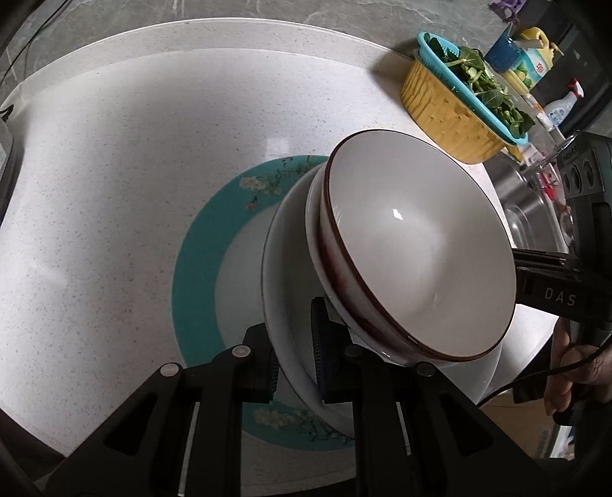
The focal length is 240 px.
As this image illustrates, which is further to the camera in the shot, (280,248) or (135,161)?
(135,161)

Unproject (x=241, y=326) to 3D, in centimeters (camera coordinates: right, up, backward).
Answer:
(-3.4, -4.3, -12.5)

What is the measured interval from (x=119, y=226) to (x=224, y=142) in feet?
0.33

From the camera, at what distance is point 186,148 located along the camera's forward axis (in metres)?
0.15

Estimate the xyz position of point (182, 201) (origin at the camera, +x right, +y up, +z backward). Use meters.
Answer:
(-0.079, 0.032, -0.140)

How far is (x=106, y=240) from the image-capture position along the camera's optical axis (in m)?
0.12

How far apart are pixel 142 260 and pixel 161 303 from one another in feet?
0.10

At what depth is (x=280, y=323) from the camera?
83 millimetres

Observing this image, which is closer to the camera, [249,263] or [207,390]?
[207,390]

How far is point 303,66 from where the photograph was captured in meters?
0.22

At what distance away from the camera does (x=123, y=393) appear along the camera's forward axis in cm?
9.1

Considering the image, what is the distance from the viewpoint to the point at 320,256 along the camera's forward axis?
9.5cm

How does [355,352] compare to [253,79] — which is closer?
[355,352]

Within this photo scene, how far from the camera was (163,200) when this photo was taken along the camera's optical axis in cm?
13.7

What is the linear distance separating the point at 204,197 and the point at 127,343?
107 millimetres

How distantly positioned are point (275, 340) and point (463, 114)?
32.3 cm

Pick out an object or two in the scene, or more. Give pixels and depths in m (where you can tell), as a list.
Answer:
- wider plate (195, 268)
- table (96, 172)
- bowl (417, 245)
- white plate (291, 306)
- countertop (115, 172): 0.131 m
- basin (448, 119)

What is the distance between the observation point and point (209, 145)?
0.16m
